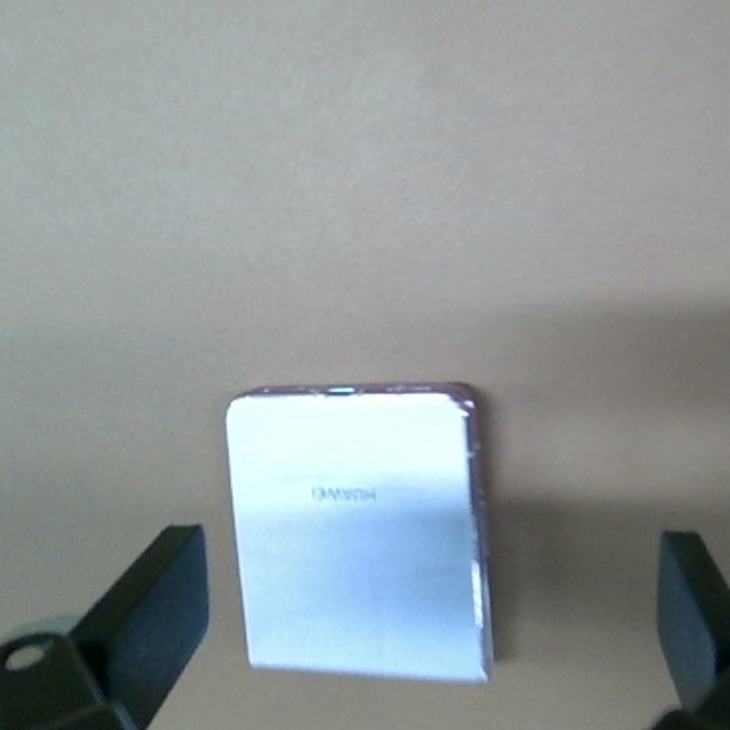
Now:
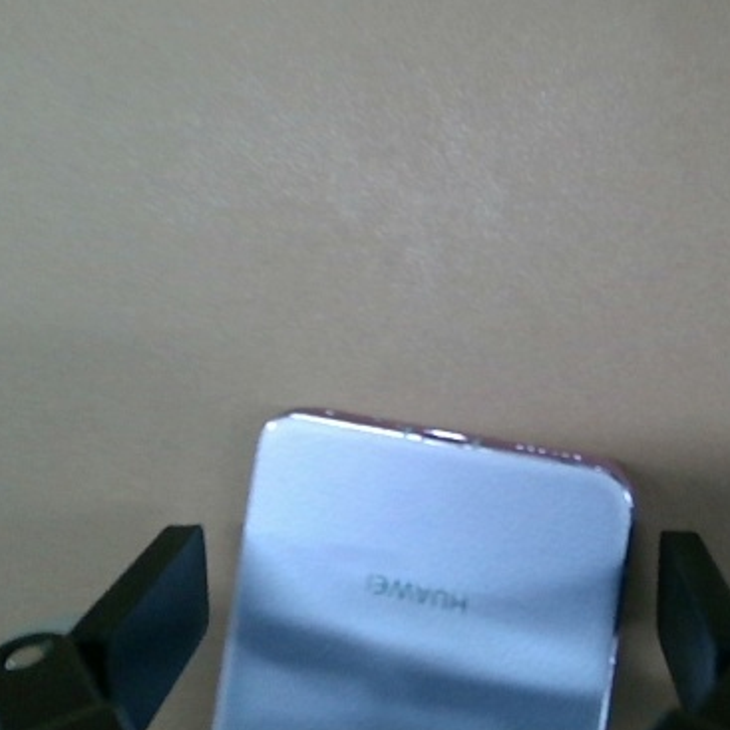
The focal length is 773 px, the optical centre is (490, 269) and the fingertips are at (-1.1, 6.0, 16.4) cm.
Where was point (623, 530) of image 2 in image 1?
[462, 432]
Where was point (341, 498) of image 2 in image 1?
[283, 445]
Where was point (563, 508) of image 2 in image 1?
[421, 425]
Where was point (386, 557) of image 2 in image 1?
[319, 477]
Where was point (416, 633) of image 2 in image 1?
[351, 540]
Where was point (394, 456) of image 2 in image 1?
[311, 411]
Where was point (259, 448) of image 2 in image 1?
[226, 423]
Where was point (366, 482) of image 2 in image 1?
[297, 431]
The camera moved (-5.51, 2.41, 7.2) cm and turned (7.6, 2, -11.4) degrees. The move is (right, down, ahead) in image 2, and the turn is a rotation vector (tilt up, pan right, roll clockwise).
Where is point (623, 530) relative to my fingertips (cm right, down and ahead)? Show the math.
Match in image 1: (462, 432)
Lens distortion: small
With the camera's turn undone = (462, 432) rotated by (-7.6, -2, 11.4) degrees = (390, 531)
Parallax in x = 390 - 623 = -233 px
Pixels from centre = 390 - 490 = -100 px
Depth = (focal length × move right - pixels from centre × move ahead) / parallax = (773 × (-5.51) - (-100) × 7.2) / (-233) = (-4259.23 - (-720)) / (-233) = -3539.23 / (-233) = 15.2 cm
Right of the camera = (x - centre x) × depth / focal length = (623 - 490) × 15.2 / 773 = 2.6 cm
Down from the camera = (y - centre y) × depth / focal length = (530 - 269) × 15.2 / 773 = 5.1 cm
Offset = (right, down, depth) - fingertips = (2.6, 5.1, 15.2) - (-1.1, 6.0, 16.4) = (3.7, -0.9, -1.2) cm
Between the fingers? maybe
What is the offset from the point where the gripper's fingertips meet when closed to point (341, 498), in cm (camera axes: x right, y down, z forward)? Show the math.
Match in image 1: (283, 445)
Lens distortion: small
With the camera's turn undone = (283, 445) rotated by (-7.6, -2, 11.4) degrees = (203, 509)
Parallax in x = 203 - 341 = -138 px
Pixels from centre = 203 - 490 = -287 px
Depth = (focal length × move right - pixels from centre × move ahead) / parallax = (773 × (-5.51) - (-287) × 7.2) / (-138) = (-4259.23 - (-2066.4)) / (-138) = -2192.83 / (-138) = 15.9 cm
Right of the camera = (x - centre x) × depth / focal length = (341 - 490) × 15.9 / 773 = -3.1 cm
Down from the camera = (y - centre y) × depth / focal length = (498 - 269) × 15.9 / 773 = 4.7 cm
Offset = (right, down, depth) - fingertips = (-3.1, 4.7, 15.9) - (-1.1, 6.0, 16.4) = (-2.0, -1.3, -0.5) cm
Between the fingers? maybe
